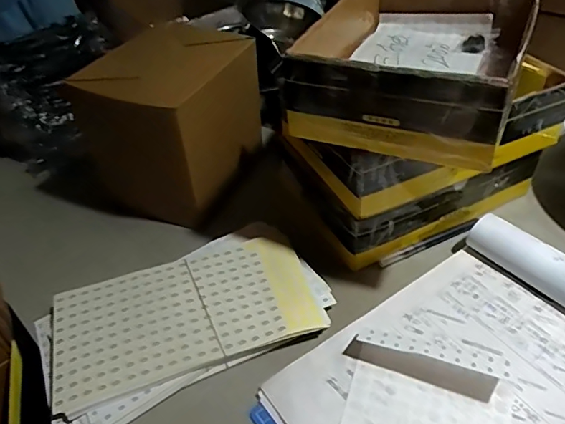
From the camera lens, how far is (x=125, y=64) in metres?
0.50

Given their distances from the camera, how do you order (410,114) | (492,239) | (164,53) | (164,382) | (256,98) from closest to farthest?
(410,114) → (164,382) → (492,239) → (164,53) → (256,98)

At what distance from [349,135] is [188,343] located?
22.4 centimetres

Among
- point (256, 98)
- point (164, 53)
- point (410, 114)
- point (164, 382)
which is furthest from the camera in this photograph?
point (256, 98)

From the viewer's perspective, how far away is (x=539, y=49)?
64.7 cm

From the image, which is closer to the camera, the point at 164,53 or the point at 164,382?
the point at 164,382

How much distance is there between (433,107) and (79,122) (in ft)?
1.55

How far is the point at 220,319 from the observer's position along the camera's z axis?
43.1cm

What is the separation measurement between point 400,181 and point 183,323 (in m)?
0.23

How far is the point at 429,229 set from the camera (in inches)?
20.05

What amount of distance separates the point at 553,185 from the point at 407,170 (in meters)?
0.26

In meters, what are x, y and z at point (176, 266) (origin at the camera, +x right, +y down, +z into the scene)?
(-0.105, 0.055, 0.479)

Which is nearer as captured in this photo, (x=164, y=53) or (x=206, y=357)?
(x=206, y=357)

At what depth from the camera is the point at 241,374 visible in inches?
16.32

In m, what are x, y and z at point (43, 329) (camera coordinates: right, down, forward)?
(-0.226, 0.112, 0.454)

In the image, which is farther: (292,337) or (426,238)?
(426,238)

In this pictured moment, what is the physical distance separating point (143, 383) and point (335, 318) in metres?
0.18

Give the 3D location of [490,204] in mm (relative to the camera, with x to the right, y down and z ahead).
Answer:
(233, -8, 538)

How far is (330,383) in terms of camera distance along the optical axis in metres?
0.40

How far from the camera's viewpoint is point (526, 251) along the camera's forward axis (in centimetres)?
45.1

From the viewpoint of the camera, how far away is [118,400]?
0.39m

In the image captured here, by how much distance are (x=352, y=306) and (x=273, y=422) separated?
131mm

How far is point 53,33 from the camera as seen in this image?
566 millimetres
